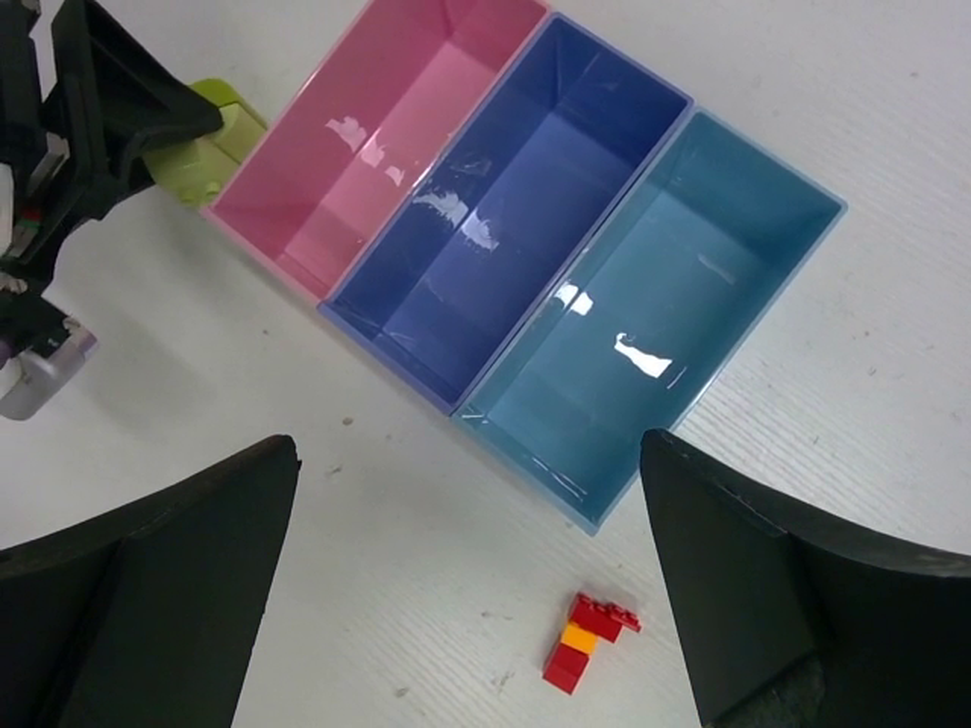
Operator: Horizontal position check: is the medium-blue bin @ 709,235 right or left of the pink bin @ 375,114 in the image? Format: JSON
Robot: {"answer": "right"}
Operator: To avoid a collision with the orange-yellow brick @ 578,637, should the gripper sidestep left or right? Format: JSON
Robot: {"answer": "left"}
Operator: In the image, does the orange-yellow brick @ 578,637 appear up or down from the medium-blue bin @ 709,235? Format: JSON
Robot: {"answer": "down"}
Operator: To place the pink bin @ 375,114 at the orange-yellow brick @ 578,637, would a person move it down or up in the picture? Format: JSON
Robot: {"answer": "down"}
